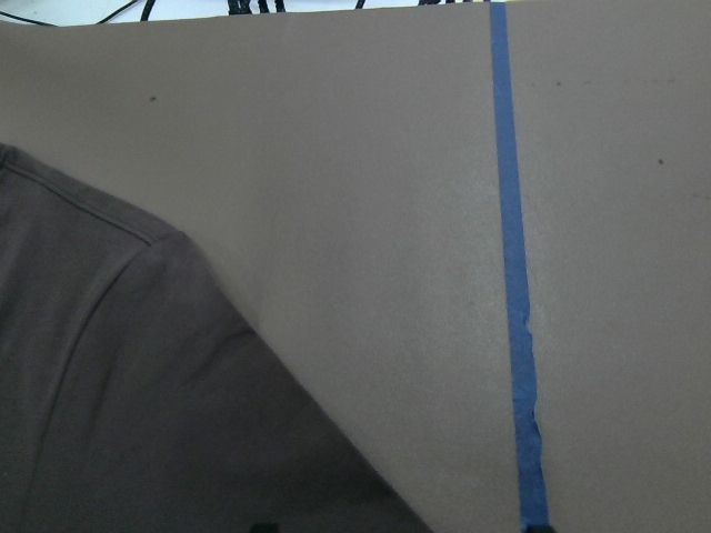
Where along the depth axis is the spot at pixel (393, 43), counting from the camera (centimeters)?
32.8 cm
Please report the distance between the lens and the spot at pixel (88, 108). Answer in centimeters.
33.0 cm
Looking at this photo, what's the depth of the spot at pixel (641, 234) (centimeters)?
24.4 cm
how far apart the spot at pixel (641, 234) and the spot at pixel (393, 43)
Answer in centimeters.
18.9 cm
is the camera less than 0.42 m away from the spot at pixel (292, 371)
yes
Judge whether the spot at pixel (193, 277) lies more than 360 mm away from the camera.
no
